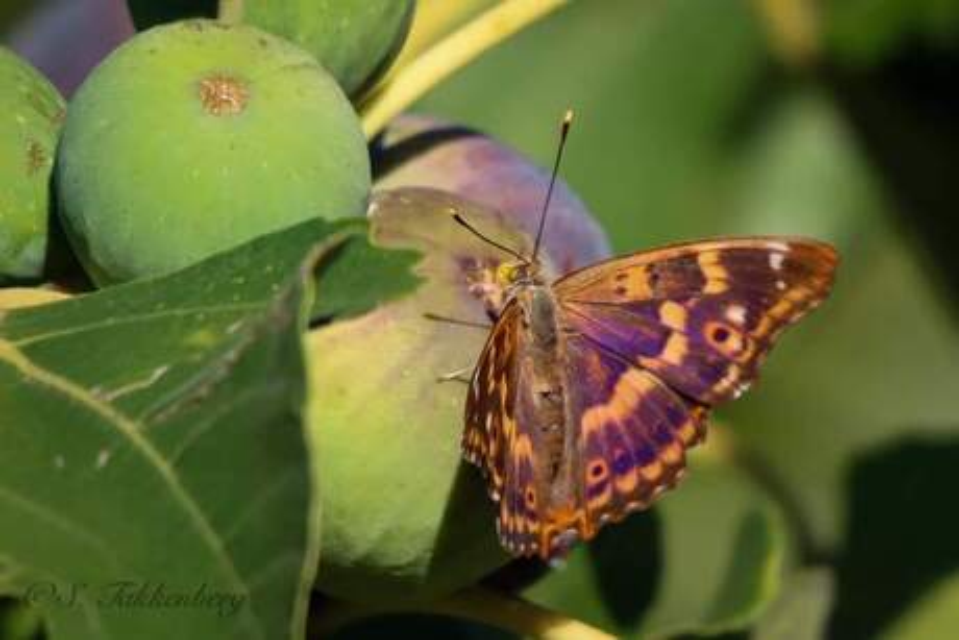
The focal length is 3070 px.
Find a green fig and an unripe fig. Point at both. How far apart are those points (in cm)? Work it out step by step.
Green fig: at (203, 146), depth ≈ 32.9 cm
Unripe fig: at (407, 399), depth ≈ 33.7 cm
Offset across the image ≈ 3.5 cm
Depth offset = 33.7 - 32.9 = 0.8 cm
Total distance = √(offset across the image² + depth offset²) = √(3.5² + 0.8²) = 3.6 cm
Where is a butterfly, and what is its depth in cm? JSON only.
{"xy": [622, 376], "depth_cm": 36.1}
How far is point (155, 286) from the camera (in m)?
0.324
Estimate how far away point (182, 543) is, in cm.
30.3
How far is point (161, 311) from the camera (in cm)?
32.1
